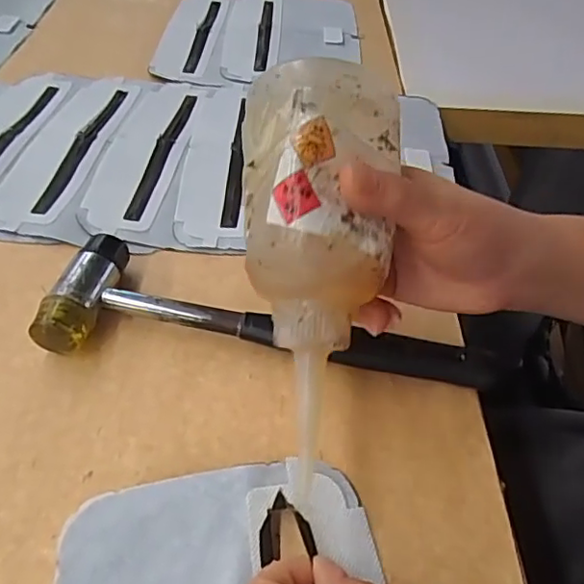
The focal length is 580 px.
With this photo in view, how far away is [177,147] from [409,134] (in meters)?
0.18

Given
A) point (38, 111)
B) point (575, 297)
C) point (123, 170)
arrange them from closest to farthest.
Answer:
point (575, 297), point (123, 170), point (38, 111)

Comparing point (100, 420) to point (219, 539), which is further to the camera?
point (100, 420)

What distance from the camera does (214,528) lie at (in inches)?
10.08

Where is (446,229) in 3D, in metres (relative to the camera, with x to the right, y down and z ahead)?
(0.064, -0.026, 0.239)

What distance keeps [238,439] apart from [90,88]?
1.103 feet

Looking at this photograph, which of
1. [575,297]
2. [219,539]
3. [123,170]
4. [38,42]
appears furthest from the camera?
[38,42]

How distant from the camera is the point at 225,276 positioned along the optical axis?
1.159 feet

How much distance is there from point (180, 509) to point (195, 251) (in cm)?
15.9

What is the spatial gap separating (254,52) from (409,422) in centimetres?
37.3

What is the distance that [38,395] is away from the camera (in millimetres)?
302

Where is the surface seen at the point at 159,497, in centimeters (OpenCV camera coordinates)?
(-5.7, 8.7, 26.3)

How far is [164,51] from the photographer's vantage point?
0.51 m

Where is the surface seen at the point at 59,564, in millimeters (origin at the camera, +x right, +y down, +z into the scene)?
(-95, 110, 253)

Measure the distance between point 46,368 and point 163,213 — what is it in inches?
4.98

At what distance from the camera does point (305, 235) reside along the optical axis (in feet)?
0.70

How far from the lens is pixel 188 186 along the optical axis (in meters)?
0.40

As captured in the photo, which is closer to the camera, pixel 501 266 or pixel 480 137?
pixel 501 266

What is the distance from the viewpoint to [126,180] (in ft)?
1.32

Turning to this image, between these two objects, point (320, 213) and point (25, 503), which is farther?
point (25, 503)

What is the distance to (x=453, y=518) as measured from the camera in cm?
27.0

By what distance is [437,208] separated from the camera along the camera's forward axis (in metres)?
0.24

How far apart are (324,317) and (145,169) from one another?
0.24 metres
